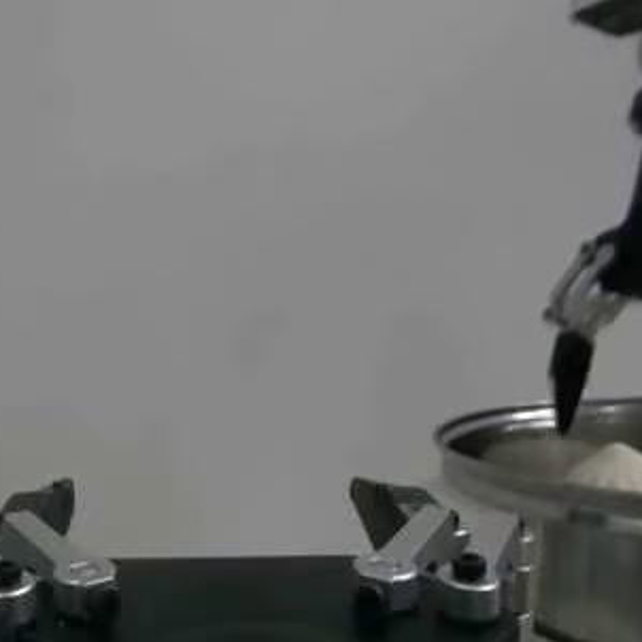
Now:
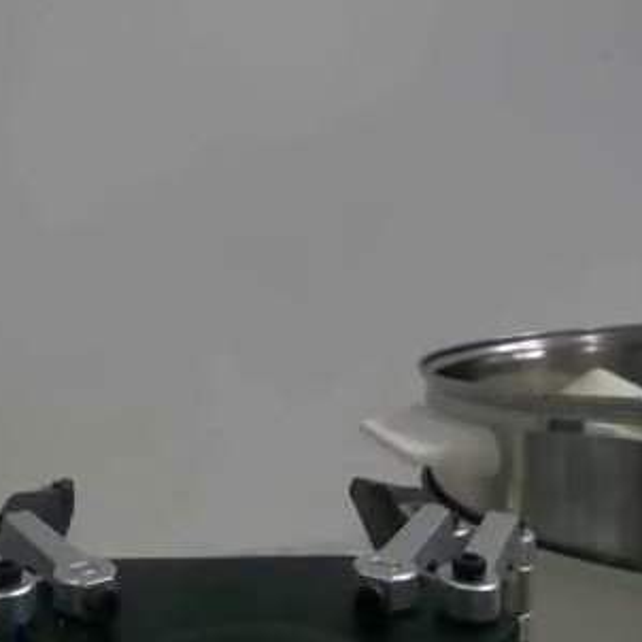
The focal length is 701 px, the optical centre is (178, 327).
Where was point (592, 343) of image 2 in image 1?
[612, 414]
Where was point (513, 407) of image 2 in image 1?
[533, 493]
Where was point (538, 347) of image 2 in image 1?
[557, 416]
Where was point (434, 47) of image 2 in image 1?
[453, 104]
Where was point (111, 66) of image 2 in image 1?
[129, 112]
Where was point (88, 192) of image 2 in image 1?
[101, 236]
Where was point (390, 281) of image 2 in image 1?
[402, 336]
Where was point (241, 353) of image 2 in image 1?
[249, 404]
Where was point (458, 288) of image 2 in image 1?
[471, 344]
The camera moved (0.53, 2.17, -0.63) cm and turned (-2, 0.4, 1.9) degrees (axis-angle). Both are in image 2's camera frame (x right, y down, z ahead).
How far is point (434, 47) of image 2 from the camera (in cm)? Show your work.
Same point in image 1: (453, 104)
Lens distortion: small
Corrected for the turn = (453, 104) rotated by (2, -0.4, -1.9) degrees = (443, 68)
Parallax in y = 68 - 47 = 21 px
Pixels from centre = 68 - 327 = -259 px
Depth = (focal length * move down - pixels from centre * move ahead) / parallax = (701 * 2.17 - (-259) * (-0.63)) / 21 = (1521.17 - 163.17) / 21 = 1358 / 21 = 64.7 cm
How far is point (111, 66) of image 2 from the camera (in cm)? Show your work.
Same point in image 1: (129, 112)
Lens distortion: small
Corrected for the turn = (129, 112) rotated by (2, -0.4, -1.9) degrees = (116, 87)
Parallax in y = 87 - 66 = 21 px
Pixels from centre = 87 - 327 = -240 px
Depth = (focal length * move down - pixels from centre * move ahead) / parallax = (701 * 2.17 - (-240) * (-0.63)) / 21 = (1521.17 - 151.2) / 21 = 1369.97 / 21 = 65.2 cm
